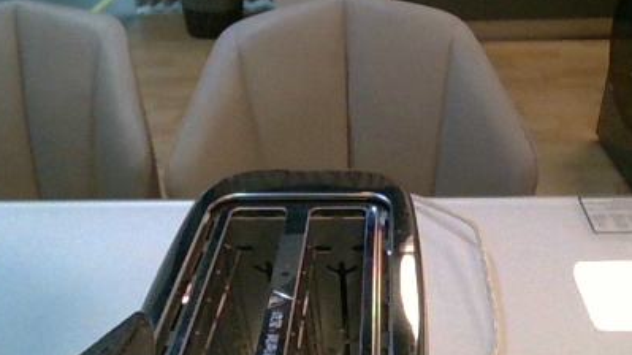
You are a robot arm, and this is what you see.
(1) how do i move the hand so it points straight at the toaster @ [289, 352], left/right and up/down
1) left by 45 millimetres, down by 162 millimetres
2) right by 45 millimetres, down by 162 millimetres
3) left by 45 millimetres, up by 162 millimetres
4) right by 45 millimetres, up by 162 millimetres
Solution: 1
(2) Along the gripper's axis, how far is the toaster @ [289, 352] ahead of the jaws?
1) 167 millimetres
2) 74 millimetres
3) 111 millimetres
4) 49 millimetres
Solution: 1
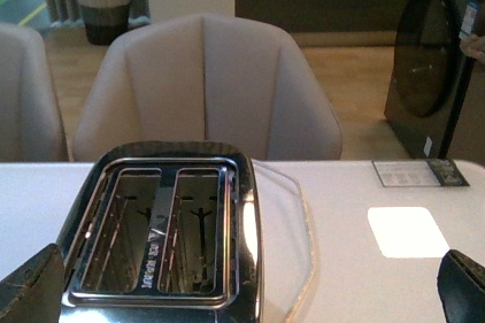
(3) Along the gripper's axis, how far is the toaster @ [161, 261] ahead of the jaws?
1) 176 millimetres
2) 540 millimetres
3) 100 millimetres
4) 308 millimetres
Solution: 1
